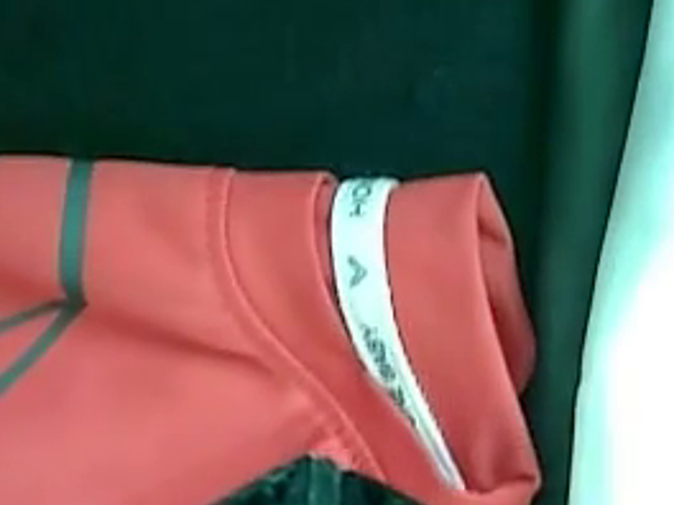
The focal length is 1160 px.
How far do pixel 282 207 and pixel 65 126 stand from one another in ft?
0.179

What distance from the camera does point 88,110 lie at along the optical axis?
247 mm

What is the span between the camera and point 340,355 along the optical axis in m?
0.224

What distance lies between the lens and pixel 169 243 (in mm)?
224

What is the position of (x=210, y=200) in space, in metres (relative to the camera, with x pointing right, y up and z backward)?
(-0.024, 0.010, -0.225)

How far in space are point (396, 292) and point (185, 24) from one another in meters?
0.075

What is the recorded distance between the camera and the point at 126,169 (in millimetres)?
230

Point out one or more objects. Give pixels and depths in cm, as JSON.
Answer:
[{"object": "white collar label", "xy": [389, 330], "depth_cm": 22.1}]

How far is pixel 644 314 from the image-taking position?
21.2 centimetres

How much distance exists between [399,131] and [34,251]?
0.259 feet

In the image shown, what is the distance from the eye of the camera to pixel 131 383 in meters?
0.229

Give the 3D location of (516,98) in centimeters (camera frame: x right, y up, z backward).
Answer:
(3.9, 3.3, -24.8)

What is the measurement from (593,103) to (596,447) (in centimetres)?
7.1

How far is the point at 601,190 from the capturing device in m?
0.235

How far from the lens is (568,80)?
0.241 meters
